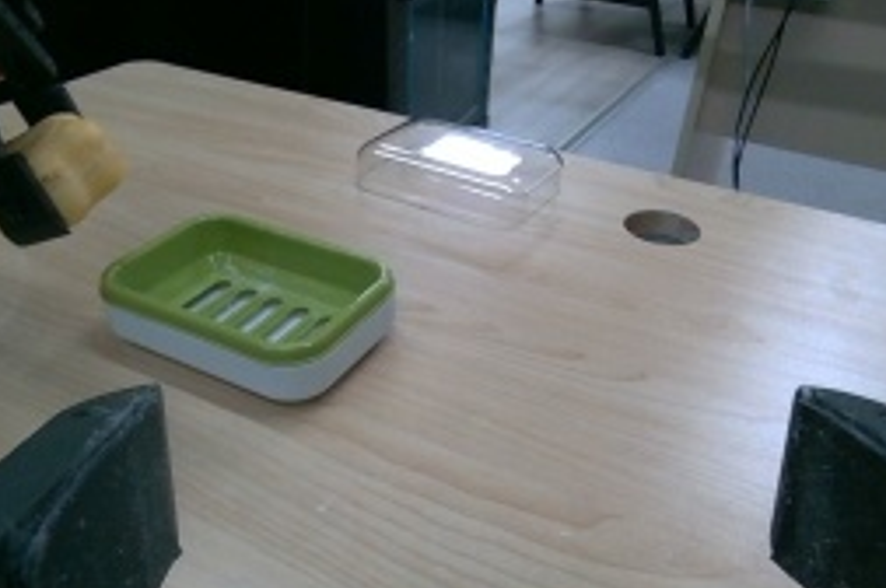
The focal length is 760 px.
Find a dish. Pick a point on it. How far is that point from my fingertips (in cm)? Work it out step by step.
Where the fingertips would meet: pixel (493, 446), depth ≈ 11.2 cm
Dish: pixel (250, 299), depth ≈ 40.7 cm
Forward = object depth − fingertip depth = 40.7 − 11.2 = 29.5 cm
Right of the fingertips ≈ -10.6 cm
Down from the fingertips ≈ -6.1 cm
Total distance = √(forward² + right² + down²) = √(29.5² + (-10.6)² + (-6.1)²) = 31.9 cm
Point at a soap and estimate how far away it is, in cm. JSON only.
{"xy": [68, 155], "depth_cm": 32.4}
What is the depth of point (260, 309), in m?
0.40
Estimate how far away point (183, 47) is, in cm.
137.6
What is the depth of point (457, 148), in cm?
52.6
